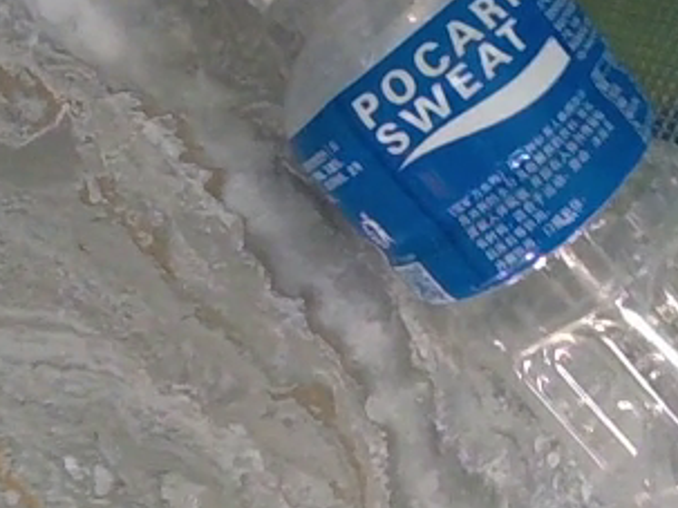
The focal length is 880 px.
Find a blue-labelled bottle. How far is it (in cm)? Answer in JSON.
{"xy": [471, 124], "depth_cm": 15.2}
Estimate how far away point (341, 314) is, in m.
0.20
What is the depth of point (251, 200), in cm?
19.0
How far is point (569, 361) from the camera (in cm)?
17.0
